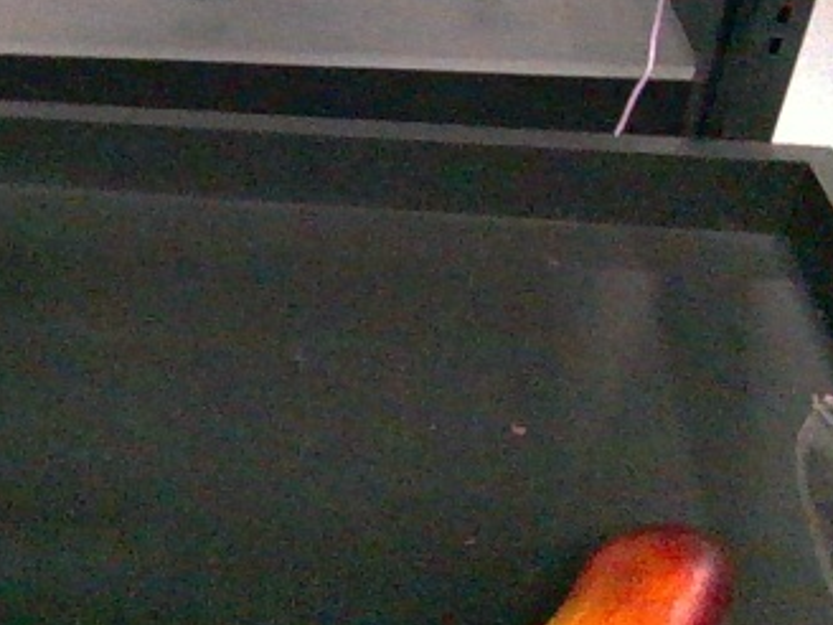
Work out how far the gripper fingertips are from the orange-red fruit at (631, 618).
42.0 cm.
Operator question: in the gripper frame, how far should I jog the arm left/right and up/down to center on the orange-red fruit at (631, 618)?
Right 14.2 cm, down 32.4 cm.
